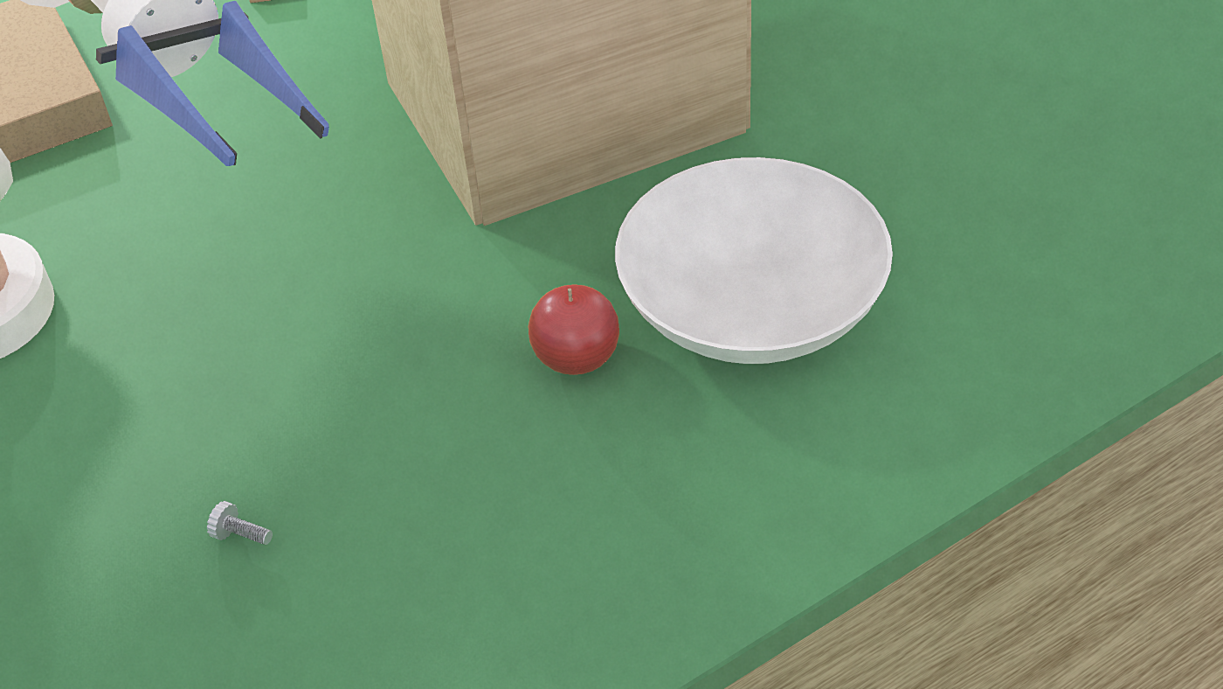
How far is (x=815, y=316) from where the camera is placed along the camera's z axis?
1.139 metres

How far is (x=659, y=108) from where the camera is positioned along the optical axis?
1225 mm

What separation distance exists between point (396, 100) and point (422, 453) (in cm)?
37.3

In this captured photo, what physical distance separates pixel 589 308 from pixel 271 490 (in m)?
0.239

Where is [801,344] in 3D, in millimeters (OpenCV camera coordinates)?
(122, 0, 1055)

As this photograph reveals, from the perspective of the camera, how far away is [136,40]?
3.236 ft

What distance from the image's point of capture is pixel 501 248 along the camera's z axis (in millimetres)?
1209

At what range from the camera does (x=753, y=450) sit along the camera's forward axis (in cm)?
106.8

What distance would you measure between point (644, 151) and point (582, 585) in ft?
1.261

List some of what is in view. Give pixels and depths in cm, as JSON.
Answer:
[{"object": "bolt", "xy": [231, 523], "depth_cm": 103.2}]

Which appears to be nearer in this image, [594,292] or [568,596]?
[568,596]

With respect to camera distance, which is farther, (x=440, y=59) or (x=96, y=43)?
(x=96, y=43)

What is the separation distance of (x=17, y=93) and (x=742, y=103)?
578 millimetres

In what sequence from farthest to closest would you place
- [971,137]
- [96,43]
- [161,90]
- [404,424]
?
1. [96,43]
2. [971,137]
3. [404,424]
4. [161,90]

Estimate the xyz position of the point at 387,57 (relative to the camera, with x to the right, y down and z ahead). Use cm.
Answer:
(-18.0, -23.0, 131.3)

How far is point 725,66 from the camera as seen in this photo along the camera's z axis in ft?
4.020

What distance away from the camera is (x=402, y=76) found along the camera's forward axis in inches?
50.59

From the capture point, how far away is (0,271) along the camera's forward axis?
115.5 centimetres
